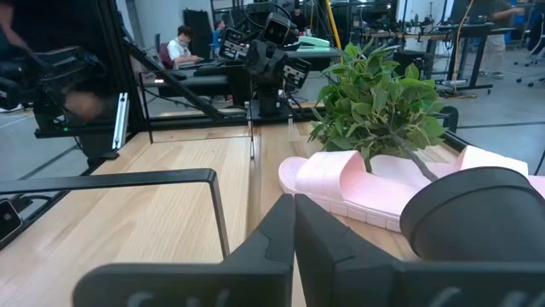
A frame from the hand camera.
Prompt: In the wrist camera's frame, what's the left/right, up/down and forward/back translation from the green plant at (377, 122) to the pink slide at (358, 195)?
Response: left: 4.9 cm, then down: 10.7 cm, then back: 5.9 cm

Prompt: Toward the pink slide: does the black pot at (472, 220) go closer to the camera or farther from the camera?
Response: farther

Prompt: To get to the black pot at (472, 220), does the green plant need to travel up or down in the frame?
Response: down

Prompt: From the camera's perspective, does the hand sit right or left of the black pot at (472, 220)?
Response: left

